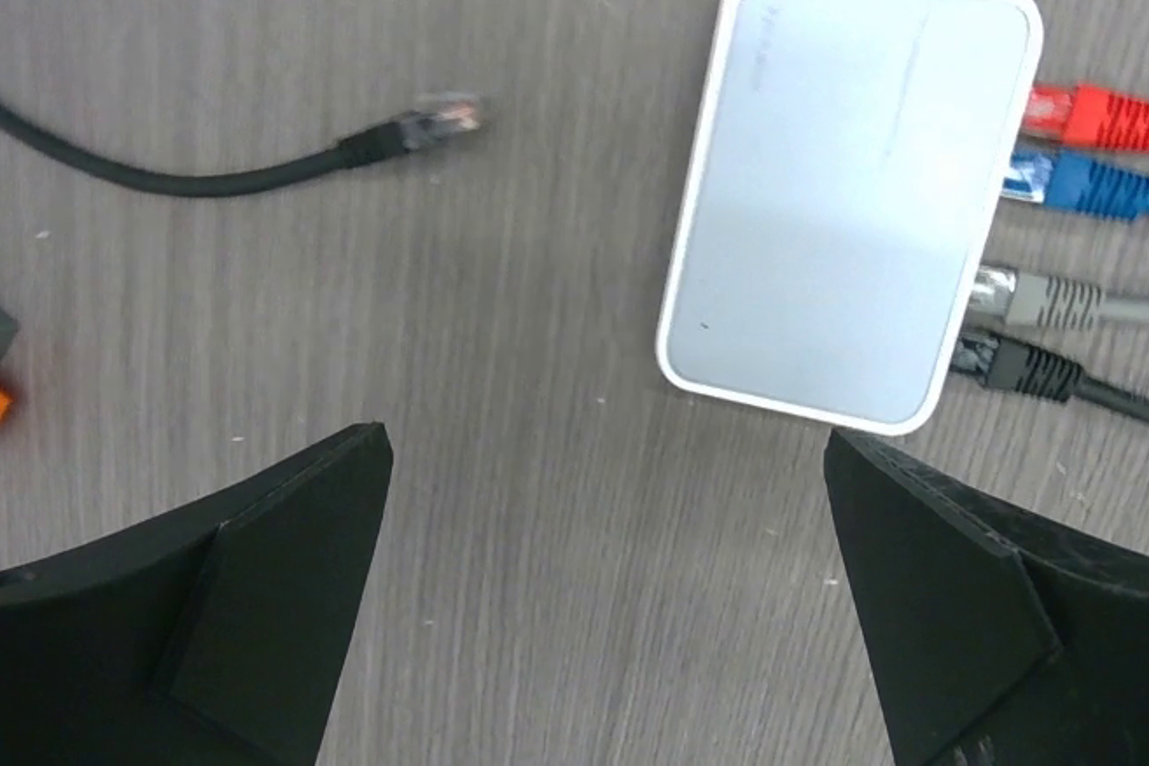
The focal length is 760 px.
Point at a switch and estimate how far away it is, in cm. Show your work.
Position in the image: (849, 188)
Edge pixels: (692, 159), (992, 219)
Size in the image = √((992 - 692)² + (219 - 159)²) = 306 px
Physical size ≈ 6.9 cm
Depth = focal length · physical size / size in the image = 760 · 6.9 / 306 = 17.1 cm
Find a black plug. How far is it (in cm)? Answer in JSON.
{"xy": [1023, 364], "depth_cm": 18.4}
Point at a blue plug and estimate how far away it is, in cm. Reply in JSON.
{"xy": [1086, 184], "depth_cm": 17.2}
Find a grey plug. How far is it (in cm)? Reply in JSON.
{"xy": [1039, 299], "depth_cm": 18.1}
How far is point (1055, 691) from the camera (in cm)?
7.2
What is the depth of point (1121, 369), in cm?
19.4
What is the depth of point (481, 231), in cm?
21.4
